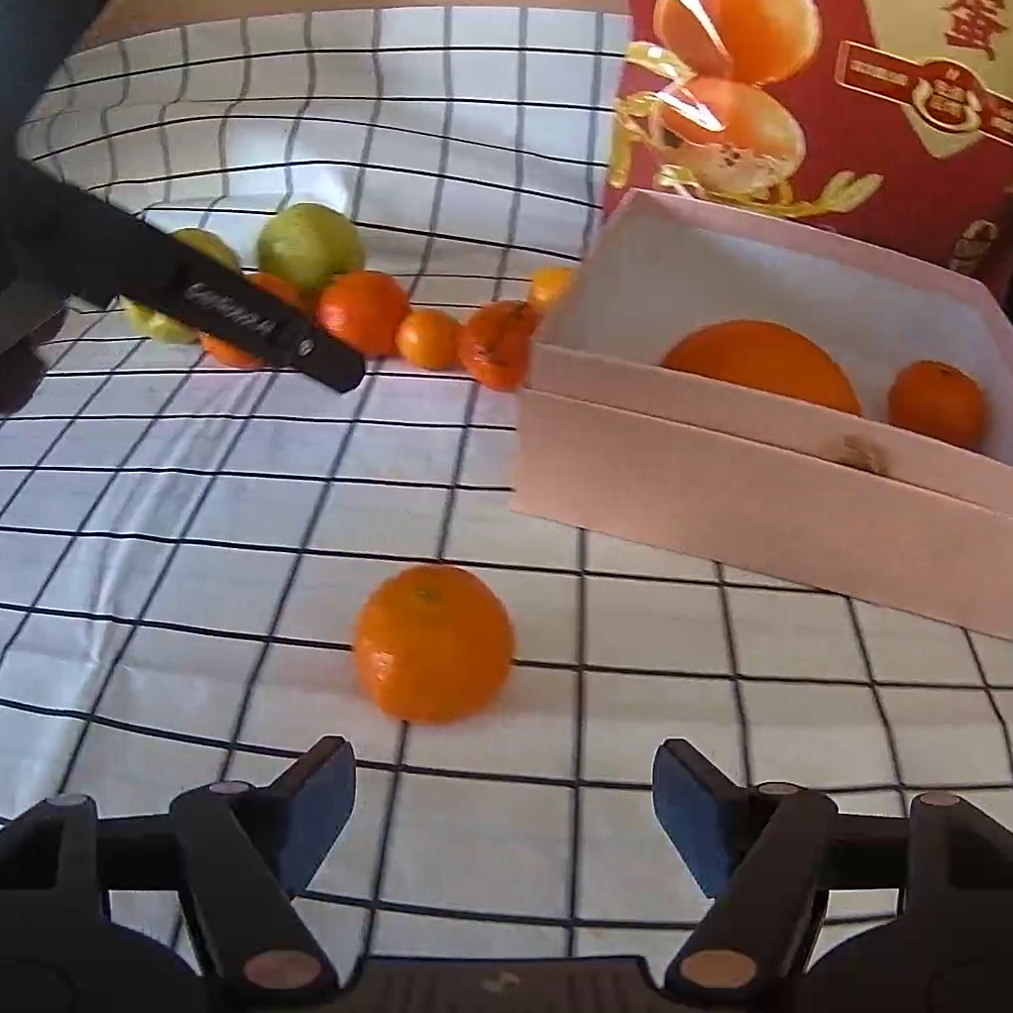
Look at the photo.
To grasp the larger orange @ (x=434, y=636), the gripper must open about four centimetres.
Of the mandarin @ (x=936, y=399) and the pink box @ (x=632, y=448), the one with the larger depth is the mandarin.
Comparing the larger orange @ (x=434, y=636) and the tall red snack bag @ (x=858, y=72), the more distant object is the tall red snack bag.
